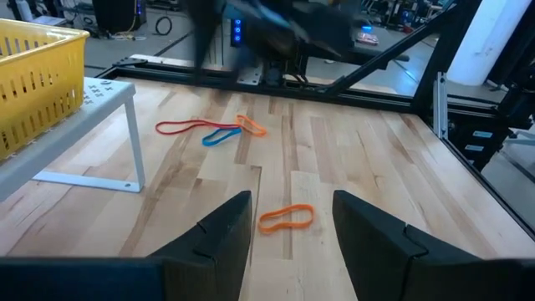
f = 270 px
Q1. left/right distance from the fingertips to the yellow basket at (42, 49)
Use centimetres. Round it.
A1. 15 centimetres to the left

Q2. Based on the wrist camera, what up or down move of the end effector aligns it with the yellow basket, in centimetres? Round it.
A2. 6 centimetres up

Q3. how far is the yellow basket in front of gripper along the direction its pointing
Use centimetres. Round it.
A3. 8 centimetres

